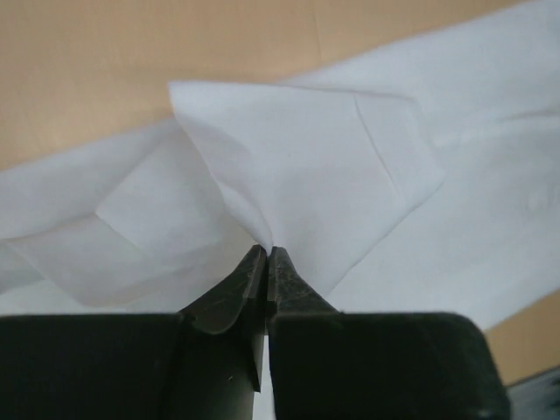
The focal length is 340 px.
How far is pixel (4, 174) from where the picture was taken in cm? Digits only.
Answer:
19.5
distance from pixel (92, 114) to pixel (323, 184) in cm? Digits only.
Answer:
15.1
Using depth, how far is pixel (144, 282) from pixel (474, 76) in cm? Digits only.
Answer:
27.6
What depth would a depth sensor at the camera report for pixel (474, 76) in cm? Digits only.
Answer:
25.0
For this image, determine the depth of pixel (323, 184). Give it in cm. Digits only.
Answer:
23.9
How far into the scene is pixel (355, 187), counting from the camera in cm? Digits only.
Answer:
24.3
Say the depth of pixel (92, 114). Give it in cm. Digits only.
Answer:
19.9
